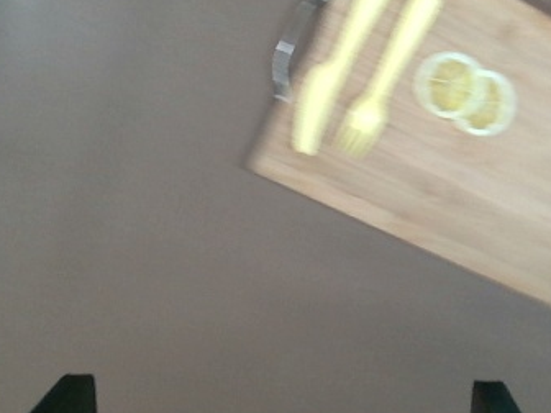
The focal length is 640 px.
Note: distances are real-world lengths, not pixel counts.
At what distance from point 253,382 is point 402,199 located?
0.700ft

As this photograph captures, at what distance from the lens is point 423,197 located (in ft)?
1.863

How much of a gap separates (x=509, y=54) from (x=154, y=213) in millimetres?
347

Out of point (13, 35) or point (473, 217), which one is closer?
point (13, 35)

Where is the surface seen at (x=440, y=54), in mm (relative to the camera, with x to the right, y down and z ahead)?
(147, -135, 551)

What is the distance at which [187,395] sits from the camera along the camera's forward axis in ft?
1.899

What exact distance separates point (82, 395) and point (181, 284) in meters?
0.417

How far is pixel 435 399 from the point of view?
1.999 ft

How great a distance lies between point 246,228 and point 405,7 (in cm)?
23.9

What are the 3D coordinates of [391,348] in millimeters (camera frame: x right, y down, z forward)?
(109, 133, 596)

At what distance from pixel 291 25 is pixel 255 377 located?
31.5 centimetres

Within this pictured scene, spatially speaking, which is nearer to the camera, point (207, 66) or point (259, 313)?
point (207, 66)

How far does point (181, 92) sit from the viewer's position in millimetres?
542

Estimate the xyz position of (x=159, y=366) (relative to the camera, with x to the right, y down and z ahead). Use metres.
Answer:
(-0.100, 0.139, 0.572)

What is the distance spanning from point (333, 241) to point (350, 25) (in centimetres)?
19.2

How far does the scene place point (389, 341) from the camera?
59.5 cm

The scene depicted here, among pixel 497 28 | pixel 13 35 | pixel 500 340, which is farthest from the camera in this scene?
pixel 500 340

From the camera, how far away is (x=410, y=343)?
0.598 m

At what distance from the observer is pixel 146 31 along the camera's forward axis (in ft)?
1.744

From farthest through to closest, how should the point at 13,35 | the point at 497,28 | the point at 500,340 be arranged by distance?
the point at 500,340
the point at 497,28
the point at 13,35

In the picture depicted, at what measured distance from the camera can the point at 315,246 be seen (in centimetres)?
57.4

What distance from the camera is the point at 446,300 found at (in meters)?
0.596
